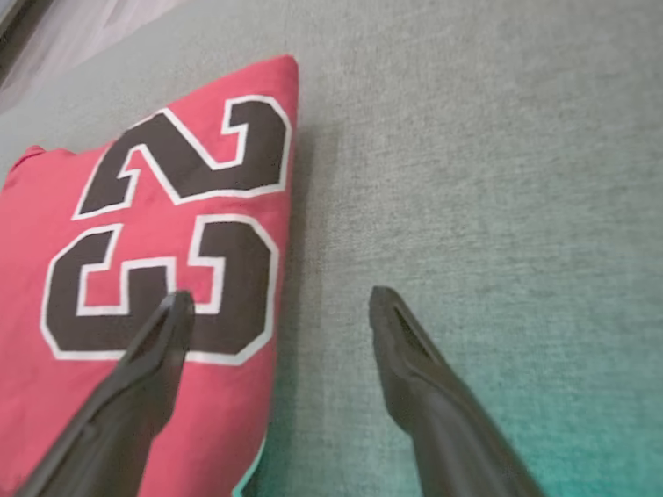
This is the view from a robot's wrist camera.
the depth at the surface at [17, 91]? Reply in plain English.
It's roughly 1674 mm from the lens.
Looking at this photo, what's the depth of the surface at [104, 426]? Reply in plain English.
The surface at [104, 426] sits about 65 mm away.
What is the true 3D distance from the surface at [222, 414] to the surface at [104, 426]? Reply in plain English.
Roughly 38 mm.
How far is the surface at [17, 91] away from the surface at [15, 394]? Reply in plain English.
That's roughly 2084 mm.
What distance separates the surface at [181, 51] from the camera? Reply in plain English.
Around 252 mm.
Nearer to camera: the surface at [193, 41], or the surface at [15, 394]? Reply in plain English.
The surface at [15, 394], I think.
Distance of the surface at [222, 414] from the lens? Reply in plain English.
Estimated at 99 mm.
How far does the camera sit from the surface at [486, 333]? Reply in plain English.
About 108 mm.
